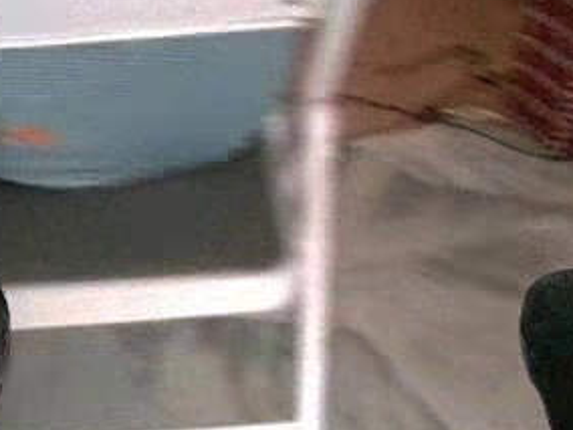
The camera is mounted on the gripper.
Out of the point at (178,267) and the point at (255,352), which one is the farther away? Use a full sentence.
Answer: Between the point at (178,267) and the point at (255,352), the greater distance from the camera belongs to the point at (255,352).
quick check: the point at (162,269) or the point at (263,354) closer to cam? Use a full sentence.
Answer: Comparing the point at (162,269) and the point at (263,354), the smaller distance from the camera belongs to the point at (162,269).
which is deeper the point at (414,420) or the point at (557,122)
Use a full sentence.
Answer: Between the point at (557,122) and the point at (414,420), the one that lies farther from the camera is the point at (557,122).
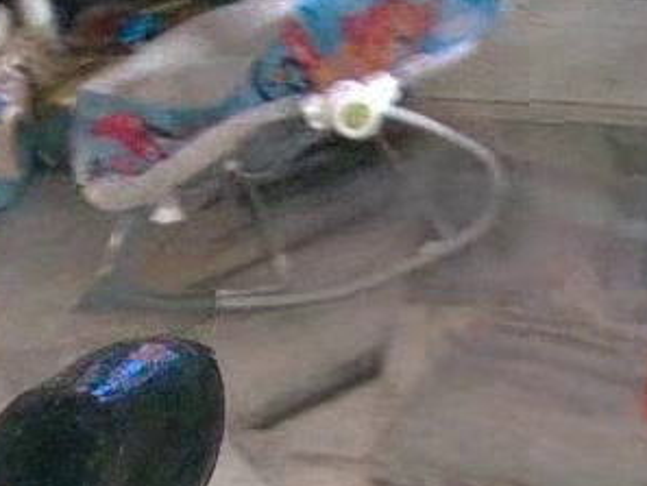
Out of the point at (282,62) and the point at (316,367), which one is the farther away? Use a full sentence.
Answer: Between the point at (282,62) and the point at (316,367), the greater distance from the camera belongs to the point at (282,62).
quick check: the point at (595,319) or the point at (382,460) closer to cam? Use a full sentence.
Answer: Comparing the point at (595,319) and the point at (382,460), the smaller distance from the camera belongs to the point at (382,460).
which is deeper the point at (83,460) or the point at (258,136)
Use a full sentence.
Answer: Between the point at (258,136) and the point at (83,460), the one that lies farther from the camera is the point at (258,136).
